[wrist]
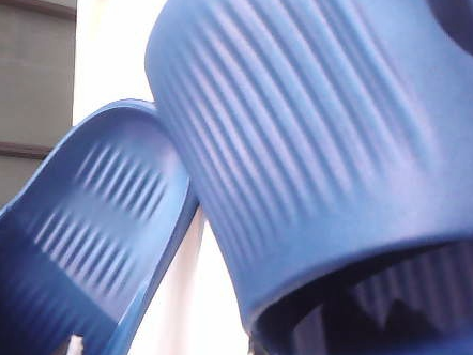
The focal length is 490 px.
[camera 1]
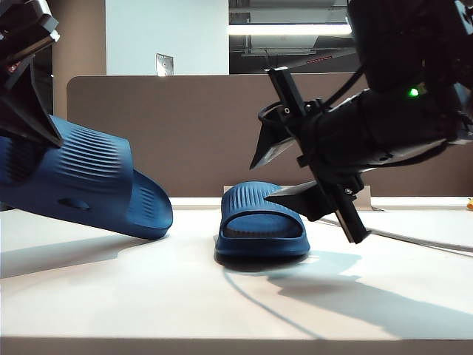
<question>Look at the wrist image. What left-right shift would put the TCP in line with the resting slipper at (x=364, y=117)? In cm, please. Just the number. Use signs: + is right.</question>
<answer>4</answer>
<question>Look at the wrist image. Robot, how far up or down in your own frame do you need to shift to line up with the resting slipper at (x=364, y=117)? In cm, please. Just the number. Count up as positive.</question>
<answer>3</answer>
